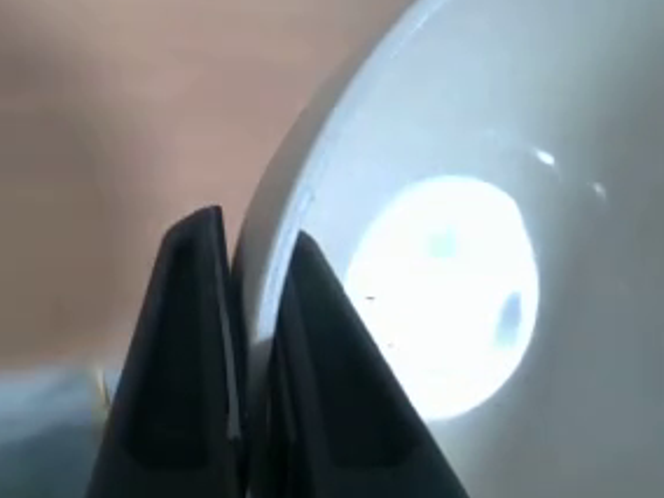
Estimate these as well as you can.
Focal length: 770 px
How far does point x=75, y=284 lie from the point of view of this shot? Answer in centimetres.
Roughly 22.7 cm

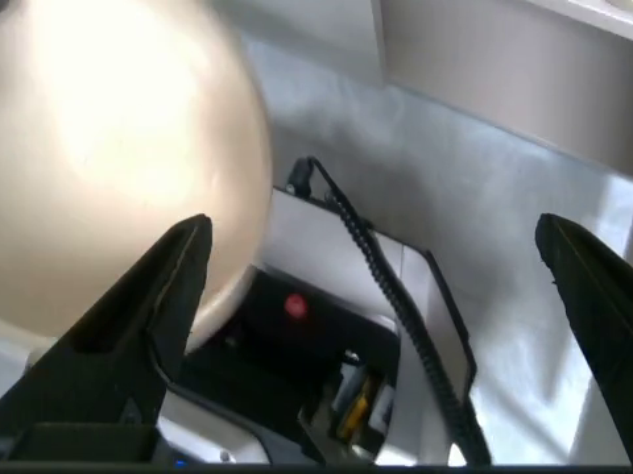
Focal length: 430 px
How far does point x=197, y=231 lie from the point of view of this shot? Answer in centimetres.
Roughly 11.5 cm

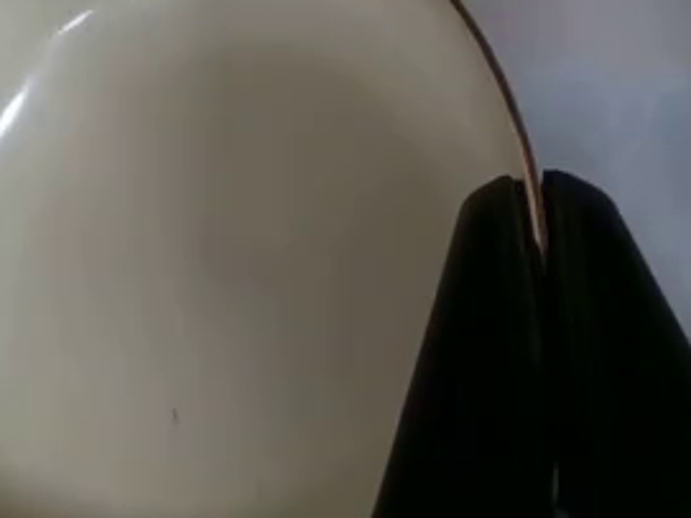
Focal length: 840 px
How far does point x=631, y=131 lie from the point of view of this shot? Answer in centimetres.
Roughly 57.3 cm

